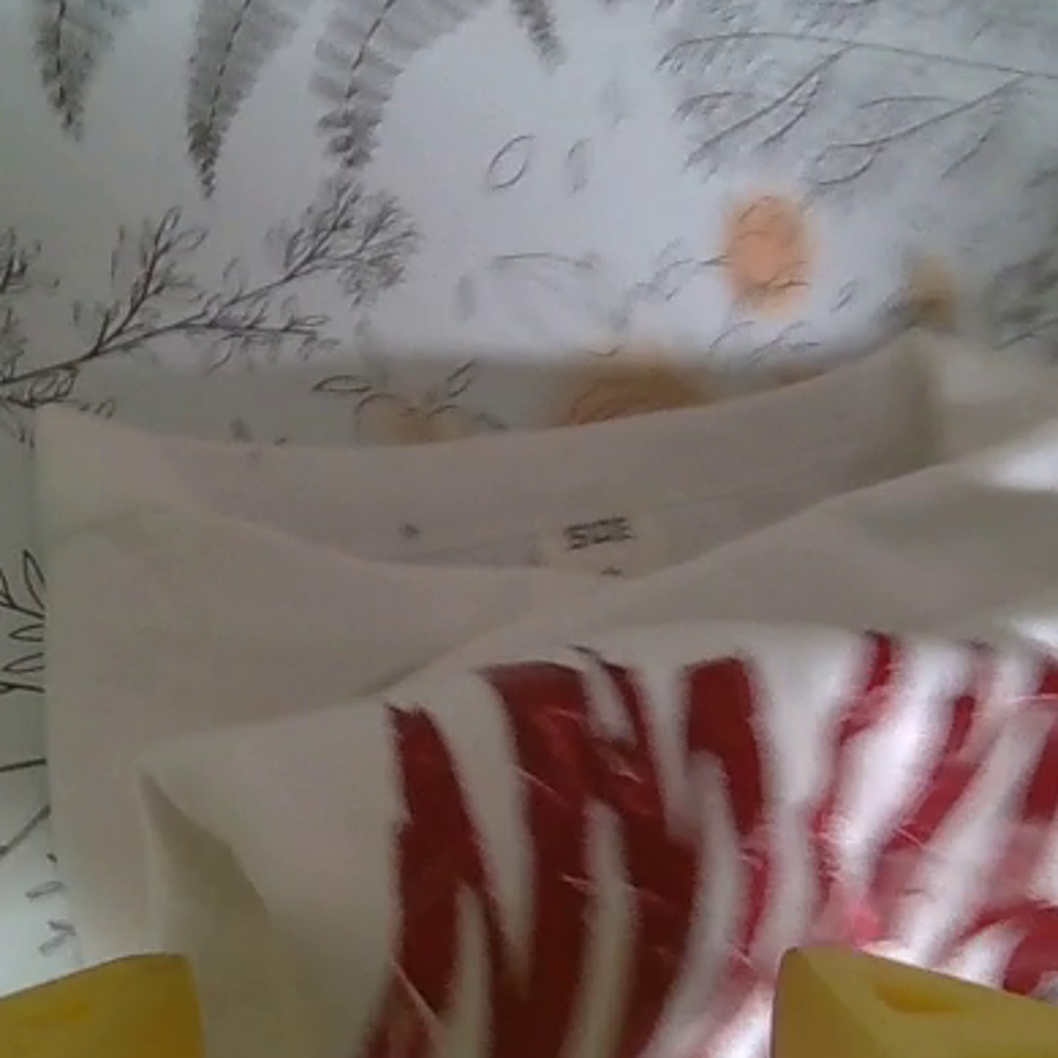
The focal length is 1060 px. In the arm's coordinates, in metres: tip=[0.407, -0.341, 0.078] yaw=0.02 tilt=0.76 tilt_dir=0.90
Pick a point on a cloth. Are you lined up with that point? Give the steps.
Cloth: pixel (488, 814)
Spot straight below the gripper: (489, 998)
Error right in the picture ≈ -0.002 m
Error up in the picture ≈ 0.016 m
Picture right, in the arm's axes = (cos(yaw), sin(yaw)) = (cos(0.02), sin(0.02)) = (1.000, 0.020)
Picture up, in the arm's axes = (-sin(yaw), cos(yaw)) = (-0.020, 1.000)
Move = error right × picture right + error up × picture up = -0.002 × (1.000, 0.020) + 0.016 × (-0.020, 1.000) = (-0.002, 0.016) m
New position = tip + move = (0.407, -0.341) + (-0.002, 0.016) = (0.405, -0.325) m
Length of the move = √((-0.002)² + 0.016²) = 0.016 m
Lined up (within 0.02 m)? 0.016 < 0.02, so yes
